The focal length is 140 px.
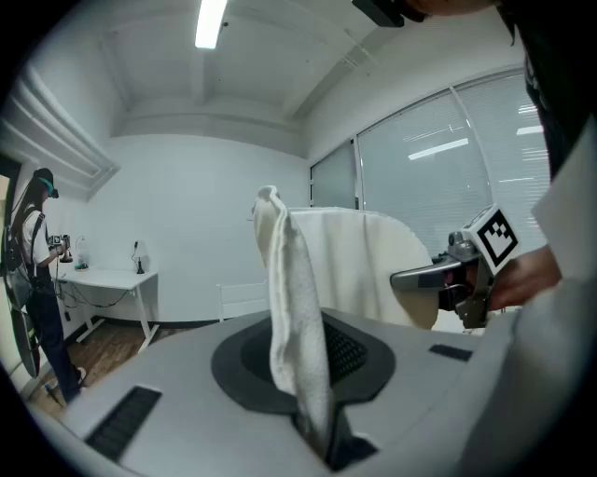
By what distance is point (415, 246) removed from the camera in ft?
0.61

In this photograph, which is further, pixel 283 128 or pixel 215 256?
pixel 283 128

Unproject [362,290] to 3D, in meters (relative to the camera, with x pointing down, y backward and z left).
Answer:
(0.067, -0.165, -0.083)

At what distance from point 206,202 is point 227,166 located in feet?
1.88

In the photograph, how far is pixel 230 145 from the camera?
167.8cm

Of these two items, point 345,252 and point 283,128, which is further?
point 283,128

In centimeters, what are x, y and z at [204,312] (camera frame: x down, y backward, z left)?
(99.0, -154.4, 123.6)

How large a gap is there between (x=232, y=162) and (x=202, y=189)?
55.2cm

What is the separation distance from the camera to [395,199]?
1.09 metres

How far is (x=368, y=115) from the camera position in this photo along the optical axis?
3.995 ft

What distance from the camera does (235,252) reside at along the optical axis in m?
1.75

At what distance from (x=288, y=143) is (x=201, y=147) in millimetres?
1421

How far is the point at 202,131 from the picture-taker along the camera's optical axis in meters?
1.52

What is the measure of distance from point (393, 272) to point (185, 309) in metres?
2.21

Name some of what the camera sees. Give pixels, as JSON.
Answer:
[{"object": "blinded glass partition", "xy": [428, 186]}, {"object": "strip light", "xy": [209, 23]}, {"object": "person", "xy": [34, 271]}, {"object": "white desk", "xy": [108, 279]}]

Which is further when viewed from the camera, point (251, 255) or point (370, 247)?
point (251, 255)

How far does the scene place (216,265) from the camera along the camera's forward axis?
164.0cm

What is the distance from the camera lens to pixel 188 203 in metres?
1.47
